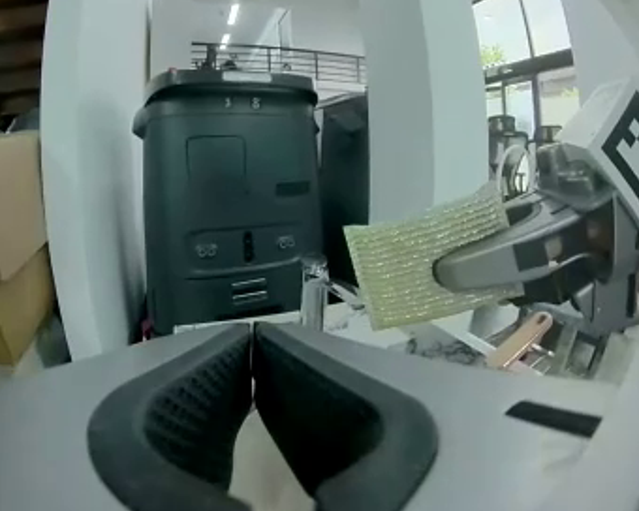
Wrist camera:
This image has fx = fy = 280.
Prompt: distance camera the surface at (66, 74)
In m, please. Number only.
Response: 0.397

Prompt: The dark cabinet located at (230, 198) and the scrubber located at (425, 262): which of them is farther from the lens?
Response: dark cabinet

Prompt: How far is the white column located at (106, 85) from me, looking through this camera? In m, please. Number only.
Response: 0.621

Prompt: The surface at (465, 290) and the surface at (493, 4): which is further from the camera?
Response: surface at (493, 4)

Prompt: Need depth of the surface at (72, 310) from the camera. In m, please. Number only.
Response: 0.573

